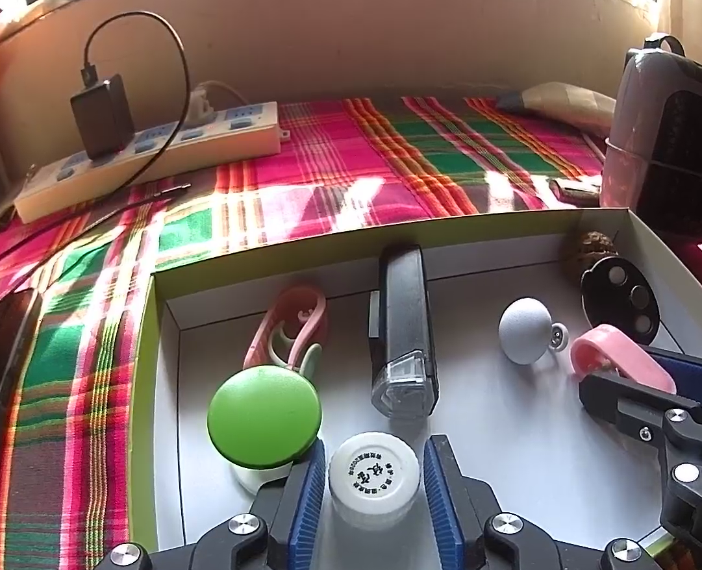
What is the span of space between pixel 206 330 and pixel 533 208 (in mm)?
210

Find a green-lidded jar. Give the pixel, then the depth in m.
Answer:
[265, 415], 0.105 m

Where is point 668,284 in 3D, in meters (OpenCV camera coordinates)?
(0.165, -0.007, 0.162)

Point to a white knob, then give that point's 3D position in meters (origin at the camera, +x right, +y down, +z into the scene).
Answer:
(525, 329), at (0.067, 0.016, 0.142)

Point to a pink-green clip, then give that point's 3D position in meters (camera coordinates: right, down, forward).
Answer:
[289,326], at (-0.023, 0.016, 0.150)

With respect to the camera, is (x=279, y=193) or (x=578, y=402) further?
(x=279, y=193)

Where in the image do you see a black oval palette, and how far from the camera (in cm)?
[619,297], 15.5 cm

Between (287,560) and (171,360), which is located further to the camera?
(171,360)

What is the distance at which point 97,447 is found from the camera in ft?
0.424

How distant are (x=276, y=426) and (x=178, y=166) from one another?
0.867ft

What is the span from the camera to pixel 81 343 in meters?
0.170

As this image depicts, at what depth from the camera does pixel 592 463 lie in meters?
0.119

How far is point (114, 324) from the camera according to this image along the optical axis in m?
0.177

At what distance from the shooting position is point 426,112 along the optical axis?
0.389 meters

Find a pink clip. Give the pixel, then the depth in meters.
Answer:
[619,356], 0.127 meters

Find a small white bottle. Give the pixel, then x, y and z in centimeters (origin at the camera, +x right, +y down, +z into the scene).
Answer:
(373, 479), at (0.6, 5.4, 10.3)

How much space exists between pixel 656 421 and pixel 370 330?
4.16 inches

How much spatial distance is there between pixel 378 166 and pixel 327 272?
0.151 metres

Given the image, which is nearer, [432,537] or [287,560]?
[287,560]

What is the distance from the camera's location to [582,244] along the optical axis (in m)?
0.175

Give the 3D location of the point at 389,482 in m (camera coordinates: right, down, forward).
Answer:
(0.011, 0.055, 0.102)

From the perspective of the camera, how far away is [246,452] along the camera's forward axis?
0.097 metres

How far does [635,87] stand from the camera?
17.2cm
